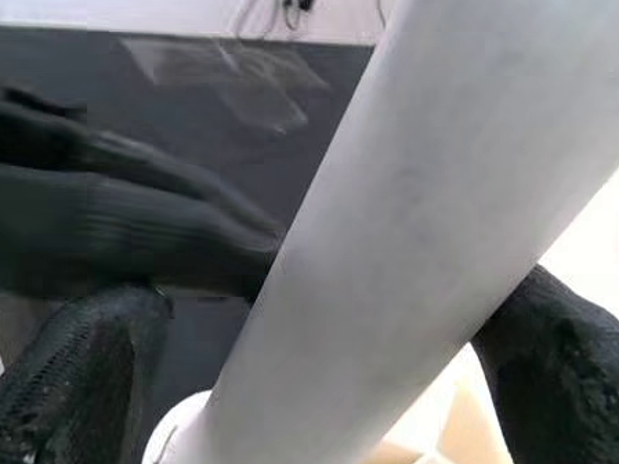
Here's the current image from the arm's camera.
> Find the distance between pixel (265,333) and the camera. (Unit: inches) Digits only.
3.8
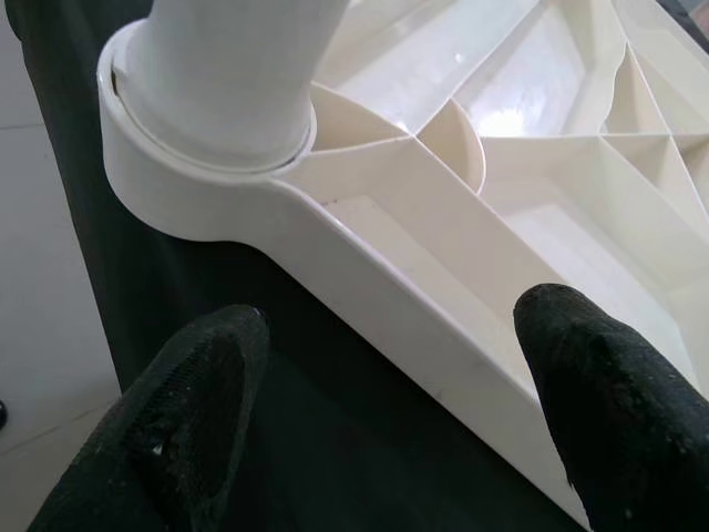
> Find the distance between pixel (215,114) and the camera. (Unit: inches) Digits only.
4.3
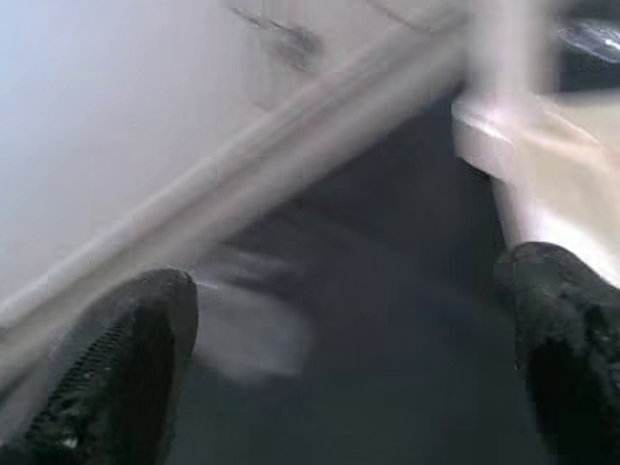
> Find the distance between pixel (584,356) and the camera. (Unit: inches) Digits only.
2.8
